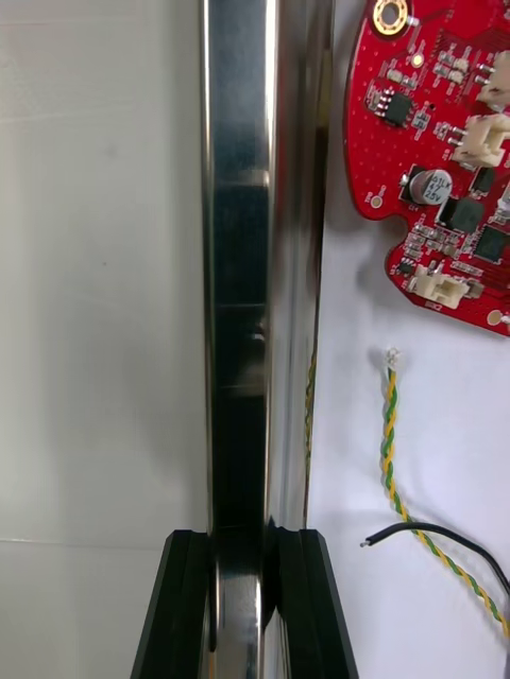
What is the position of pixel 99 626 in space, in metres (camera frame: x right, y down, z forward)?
(-0.048, 0.094, 0.135)

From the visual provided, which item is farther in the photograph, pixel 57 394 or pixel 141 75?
pixel 57 394

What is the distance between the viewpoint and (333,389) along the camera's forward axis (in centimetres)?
10.6

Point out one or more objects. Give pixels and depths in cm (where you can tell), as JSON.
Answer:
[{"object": "round red circuit board", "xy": [447, 160], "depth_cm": 7.9}, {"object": "metal tray", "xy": [239, 265]}]

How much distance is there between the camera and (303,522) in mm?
118

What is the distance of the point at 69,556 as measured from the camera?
126mm

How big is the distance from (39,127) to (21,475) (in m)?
0.092

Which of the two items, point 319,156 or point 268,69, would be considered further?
point 319,156

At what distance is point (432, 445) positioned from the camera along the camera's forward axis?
11.0cm

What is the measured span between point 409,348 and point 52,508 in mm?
109

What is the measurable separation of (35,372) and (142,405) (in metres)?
0.029

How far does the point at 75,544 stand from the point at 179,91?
0.414ft

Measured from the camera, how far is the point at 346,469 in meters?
0.112

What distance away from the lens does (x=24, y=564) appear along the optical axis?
0.419ft

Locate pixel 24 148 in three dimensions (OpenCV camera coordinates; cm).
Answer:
(-5.0, -4.3, 9.3)

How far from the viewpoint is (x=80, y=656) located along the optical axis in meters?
0.139

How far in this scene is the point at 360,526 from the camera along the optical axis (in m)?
0.117

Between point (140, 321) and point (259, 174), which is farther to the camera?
point (140, 321)
